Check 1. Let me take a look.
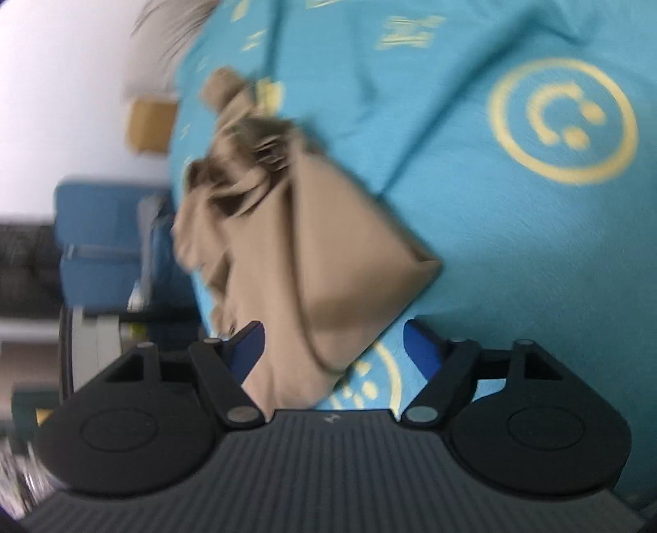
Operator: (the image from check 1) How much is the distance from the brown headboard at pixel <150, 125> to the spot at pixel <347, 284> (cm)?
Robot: ~108.4 cm
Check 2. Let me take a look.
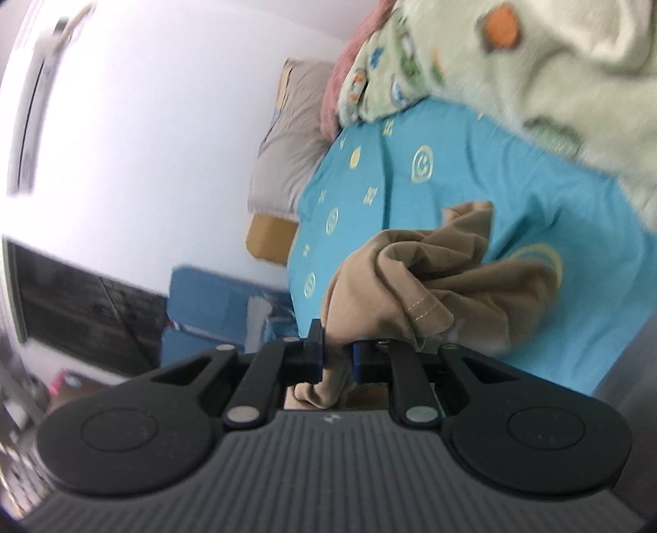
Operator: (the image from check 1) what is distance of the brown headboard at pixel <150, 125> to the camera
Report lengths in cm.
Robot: ~87.2 cm
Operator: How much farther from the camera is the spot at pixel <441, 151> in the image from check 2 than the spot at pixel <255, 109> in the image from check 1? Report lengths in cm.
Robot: 16.6 cm
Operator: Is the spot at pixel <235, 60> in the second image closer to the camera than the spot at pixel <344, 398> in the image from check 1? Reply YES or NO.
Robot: NO
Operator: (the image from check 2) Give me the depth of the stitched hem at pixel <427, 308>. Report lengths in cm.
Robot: ~11.0 cm
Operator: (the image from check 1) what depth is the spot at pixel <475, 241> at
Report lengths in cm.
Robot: ~14.0 cm
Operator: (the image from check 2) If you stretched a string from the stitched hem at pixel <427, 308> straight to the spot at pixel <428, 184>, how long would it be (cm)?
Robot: ~44.2 cm
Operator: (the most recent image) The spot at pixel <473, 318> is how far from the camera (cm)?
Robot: ~13.4 cm
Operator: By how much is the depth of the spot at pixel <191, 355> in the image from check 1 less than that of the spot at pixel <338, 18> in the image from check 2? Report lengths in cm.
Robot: 85.6 cm
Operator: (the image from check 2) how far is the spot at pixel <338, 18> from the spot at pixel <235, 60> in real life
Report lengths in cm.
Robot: ~49.6 cm
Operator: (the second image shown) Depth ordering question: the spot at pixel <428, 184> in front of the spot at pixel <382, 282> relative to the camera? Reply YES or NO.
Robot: NO
